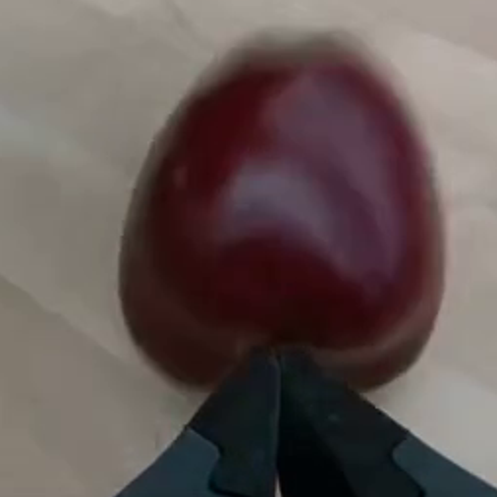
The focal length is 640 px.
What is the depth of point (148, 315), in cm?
14.6
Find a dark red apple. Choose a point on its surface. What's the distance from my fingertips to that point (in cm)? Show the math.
Where the fingertips would meet: at (287, 370), depth ≈ 10.9 cm
Dark red apple: at (281, 240), depth ≈ 13.8 cm
Forward = object depth - fingertip depth = 13.8 - 10.9 = 2.9 cm
Right of the fingertips ≈ 0.2 cm
Down from the fingertips ≈ -2.3 cm
Distance = √(forward² + right² + down²) = √(2.9² + 0.2² + (-2.3)²) = 3.7 cm
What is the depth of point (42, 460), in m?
0.167
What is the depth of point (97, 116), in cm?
21.2
